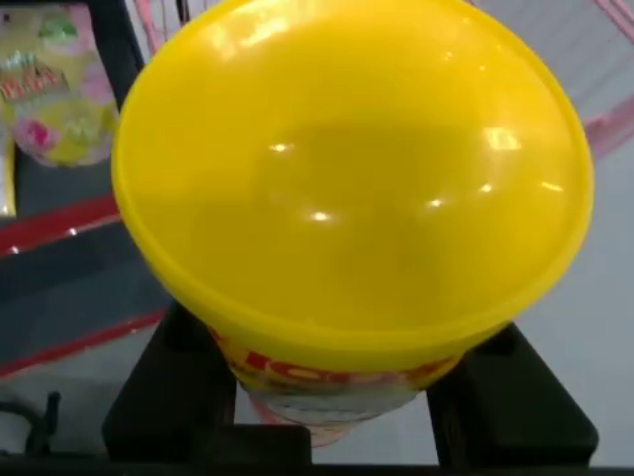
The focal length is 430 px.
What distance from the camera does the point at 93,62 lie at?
0.473 m

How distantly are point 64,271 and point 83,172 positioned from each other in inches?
15.84

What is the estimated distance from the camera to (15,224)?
0.551 meters

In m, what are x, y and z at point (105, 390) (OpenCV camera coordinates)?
(-0.460, 0.331, 0.909)

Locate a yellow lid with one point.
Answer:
[349, 172]

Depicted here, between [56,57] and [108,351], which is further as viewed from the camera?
[108,351]

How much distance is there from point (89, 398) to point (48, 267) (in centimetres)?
29.4

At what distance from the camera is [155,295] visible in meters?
0.925

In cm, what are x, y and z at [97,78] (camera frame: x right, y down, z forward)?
(-25.7, -18.6, 49.1)

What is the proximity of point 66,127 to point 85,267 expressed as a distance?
46.4 centimetres

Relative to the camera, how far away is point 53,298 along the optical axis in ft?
2.929

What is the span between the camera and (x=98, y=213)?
58.4 cm

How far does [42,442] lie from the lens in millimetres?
839

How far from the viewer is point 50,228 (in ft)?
1.861

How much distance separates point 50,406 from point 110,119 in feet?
1.971

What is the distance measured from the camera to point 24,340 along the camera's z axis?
2.822 ft

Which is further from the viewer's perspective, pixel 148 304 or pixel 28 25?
pixel 148 304
